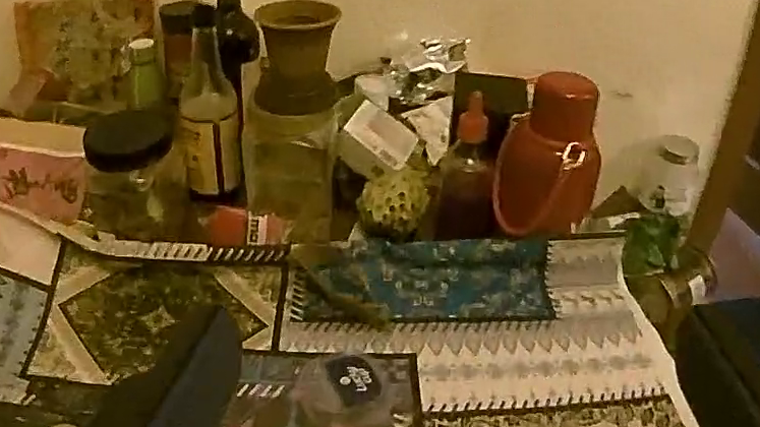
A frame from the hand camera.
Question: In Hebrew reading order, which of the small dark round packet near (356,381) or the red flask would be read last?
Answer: The small dark round packet

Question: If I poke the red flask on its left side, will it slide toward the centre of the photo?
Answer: No

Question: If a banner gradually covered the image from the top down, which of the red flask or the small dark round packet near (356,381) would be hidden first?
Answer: The red flask

